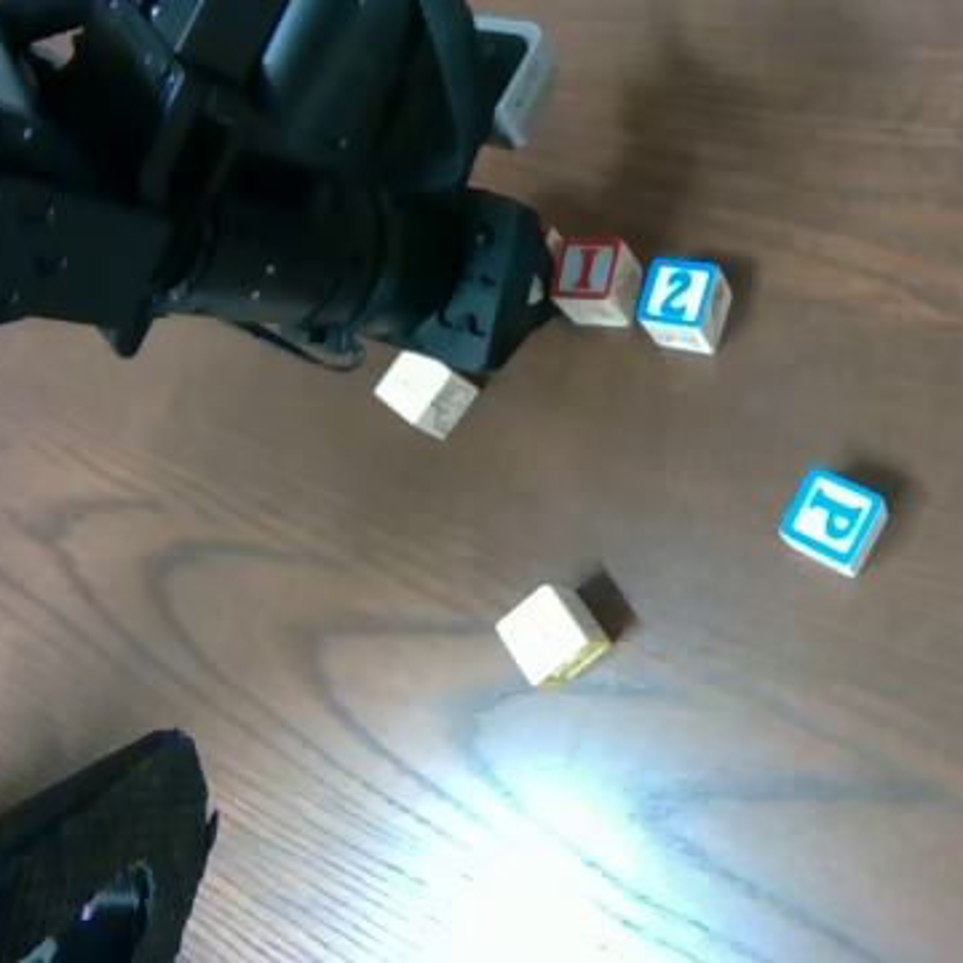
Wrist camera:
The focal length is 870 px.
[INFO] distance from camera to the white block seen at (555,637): 35.1 centimeters
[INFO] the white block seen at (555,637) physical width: 3.5 centimeters
